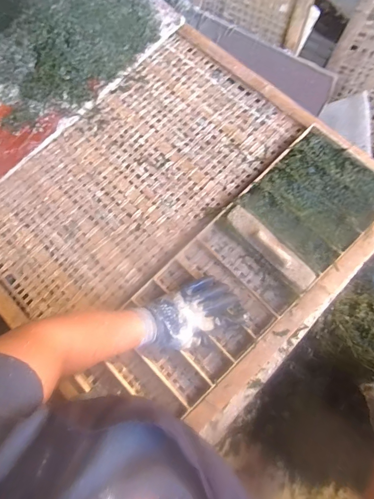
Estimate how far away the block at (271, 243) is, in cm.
64.6
